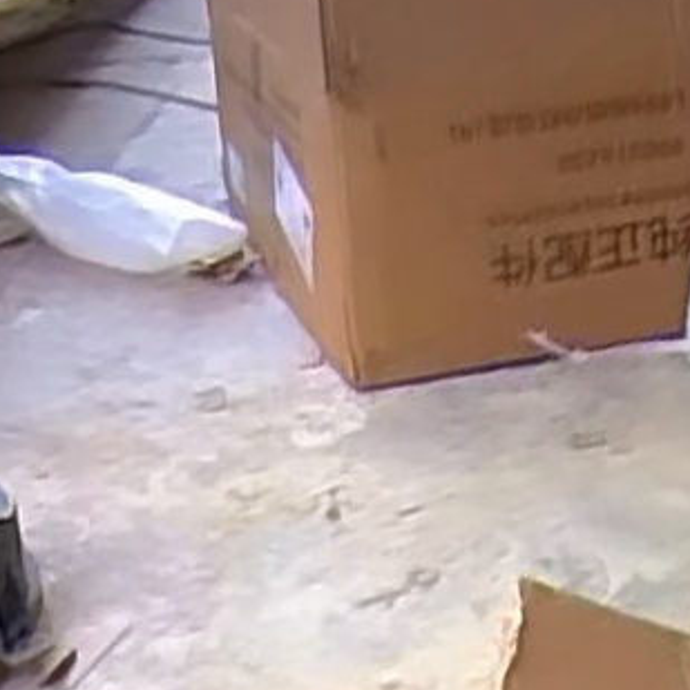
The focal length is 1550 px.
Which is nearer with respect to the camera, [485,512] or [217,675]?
[217,675]

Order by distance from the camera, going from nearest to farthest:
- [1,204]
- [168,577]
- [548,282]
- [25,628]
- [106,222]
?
[25,628], [168,577], [548,282], [106,222], [1,204]

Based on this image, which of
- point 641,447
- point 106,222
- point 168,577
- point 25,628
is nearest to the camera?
point 25,628

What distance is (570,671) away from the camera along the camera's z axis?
59.6 centimetres

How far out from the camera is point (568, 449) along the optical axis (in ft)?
4.460

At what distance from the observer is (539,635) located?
594 mm

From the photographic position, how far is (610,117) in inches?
55.61

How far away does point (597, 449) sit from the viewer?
1.357 metres

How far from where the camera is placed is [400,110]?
1.366m

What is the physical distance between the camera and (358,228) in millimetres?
1477

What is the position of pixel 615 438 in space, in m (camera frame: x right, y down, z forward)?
(0.238, 0.083, 1.370)

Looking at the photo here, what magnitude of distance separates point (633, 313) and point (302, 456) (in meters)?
0.371

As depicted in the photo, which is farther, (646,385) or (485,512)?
(646,385)

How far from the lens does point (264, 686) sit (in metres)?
1.066

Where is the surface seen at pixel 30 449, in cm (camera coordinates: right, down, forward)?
(-28.7, 9.6, 141.2)

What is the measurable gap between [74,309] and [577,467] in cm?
67.7

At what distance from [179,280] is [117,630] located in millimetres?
720

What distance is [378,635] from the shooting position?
1113 millimetres

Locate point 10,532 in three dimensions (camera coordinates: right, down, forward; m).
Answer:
(-0.239, 0.134, 1.105)

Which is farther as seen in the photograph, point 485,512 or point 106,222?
point 106,222

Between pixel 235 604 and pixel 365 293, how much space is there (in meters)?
0.449

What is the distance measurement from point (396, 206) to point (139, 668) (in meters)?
0.534

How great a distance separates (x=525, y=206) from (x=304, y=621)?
0.500 m
